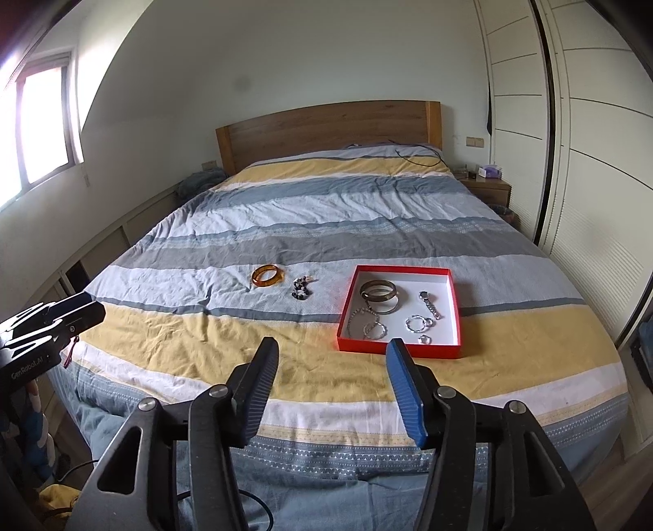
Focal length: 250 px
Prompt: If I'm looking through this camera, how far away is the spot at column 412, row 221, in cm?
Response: It's 78.4 cm away.

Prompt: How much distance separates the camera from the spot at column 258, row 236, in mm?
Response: 813 mm, roughly.

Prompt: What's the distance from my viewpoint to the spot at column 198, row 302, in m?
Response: I'd say 0.557 m.

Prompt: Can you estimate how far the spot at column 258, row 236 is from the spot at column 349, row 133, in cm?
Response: It's about 137.1 cm.

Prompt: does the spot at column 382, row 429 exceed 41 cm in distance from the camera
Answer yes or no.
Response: No

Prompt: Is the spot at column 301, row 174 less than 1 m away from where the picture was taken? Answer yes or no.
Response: No

